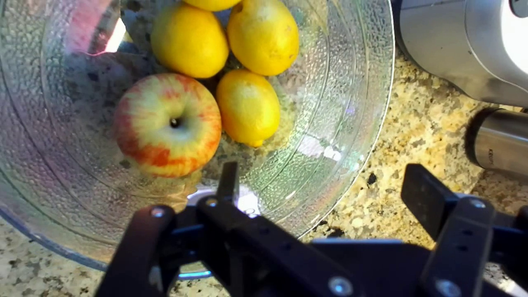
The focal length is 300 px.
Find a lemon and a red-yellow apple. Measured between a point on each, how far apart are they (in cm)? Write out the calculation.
Lemon: pixel (248, 108), depth ≈ 25.2 cm
Red-yellow apple: pixel (168, 125), depth ≈ 22.6 cm
Difference in the image plane ≈ 6.0 cm
Depth difference = 25.2 - 22.6 = 2.6 cm
Total distance = √(difference in the image plane² + depth difference²) = √(6.0² + 2.6²) = 6.5 cm
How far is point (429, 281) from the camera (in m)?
0.07
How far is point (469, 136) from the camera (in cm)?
44.9
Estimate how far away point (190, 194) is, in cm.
31.1
